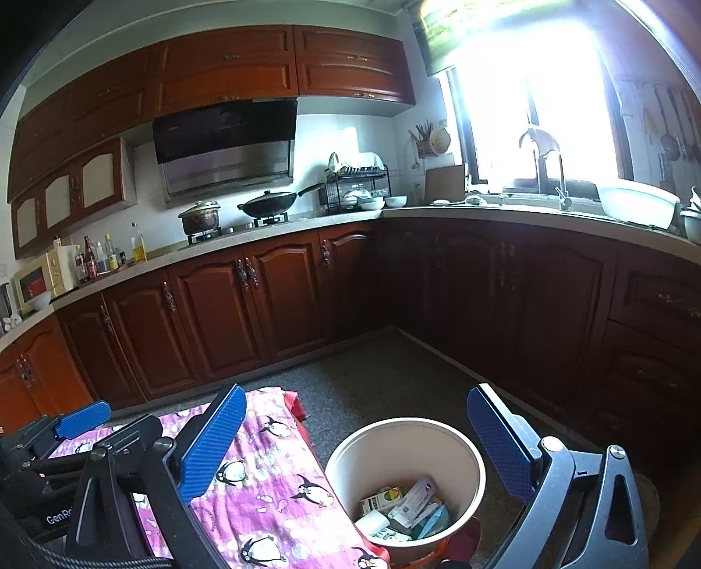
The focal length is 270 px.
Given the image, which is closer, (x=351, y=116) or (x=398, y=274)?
(x=398, y=274)

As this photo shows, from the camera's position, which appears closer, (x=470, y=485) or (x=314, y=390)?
(x=470, y=485)

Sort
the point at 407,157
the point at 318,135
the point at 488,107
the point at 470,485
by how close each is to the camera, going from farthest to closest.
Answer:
the point at 407,157
the point at 318,135
the point at 488,107
the point at 470,485

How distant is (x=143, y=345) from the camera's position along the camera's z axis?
108.2cm

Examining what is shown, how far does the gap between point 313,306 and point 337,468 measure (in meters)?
1.113

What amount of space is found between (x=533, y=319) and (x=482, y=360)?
0.360 m

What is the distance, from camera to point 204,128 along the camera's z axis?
3.738 ft

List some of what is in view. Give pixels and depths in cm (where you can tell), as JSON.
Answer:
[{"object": "lidded pot", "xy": [200, 219], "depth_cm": 121.4}, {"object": "cream microwave", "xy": [42, 276]}, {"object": "counter", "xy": [272, 232], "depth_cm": 124.3}, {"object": "pink penguin cloth", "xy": [272, 495], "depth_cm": 27.9}, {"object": "white basin", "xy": [637, 204]}, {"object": "black wok", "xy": [274, 205], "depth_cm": 138.2}]

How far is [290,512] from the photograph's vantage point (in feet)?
0.829

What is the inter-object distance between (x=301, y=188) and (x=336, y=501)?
186.8 centimetres

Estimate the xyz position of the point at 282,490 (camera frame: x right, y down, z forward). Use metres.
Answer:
(-0.091, 0.231, 0.285)

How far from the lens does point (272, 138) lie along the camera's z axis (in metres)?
1.385

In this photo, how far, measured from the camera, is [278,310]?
1.390 m

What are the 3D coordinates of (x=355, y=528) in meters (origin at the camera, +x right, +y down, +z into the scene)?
(0.004, 0.242, 0.231)

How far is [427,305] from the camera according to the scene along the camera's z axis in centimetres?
137.7

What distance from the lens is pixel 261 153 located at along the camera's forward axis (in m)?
1.490

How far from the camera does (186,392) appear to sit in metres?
1.251

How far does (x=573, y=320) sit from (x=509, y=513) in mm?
645
